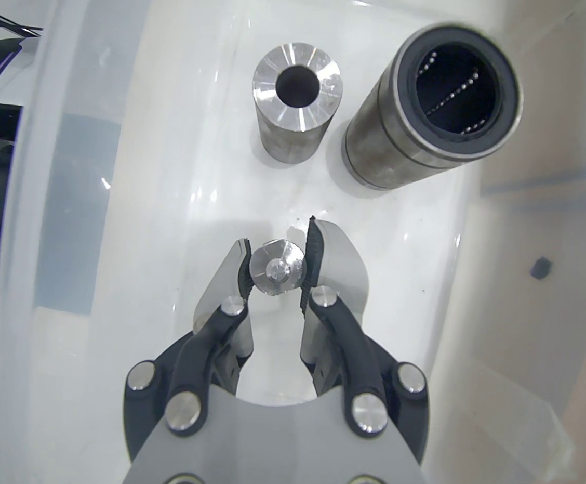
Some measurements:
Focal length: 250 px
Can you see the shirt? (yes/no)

no

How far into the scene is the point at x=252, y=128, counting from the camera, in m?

0.151

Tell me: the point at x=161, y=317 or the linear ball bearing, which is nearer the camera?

linear ball bearing

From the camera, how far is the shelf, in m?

shelf not found

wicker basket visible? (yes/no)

no

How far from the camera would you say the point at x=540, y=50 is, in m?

0.119

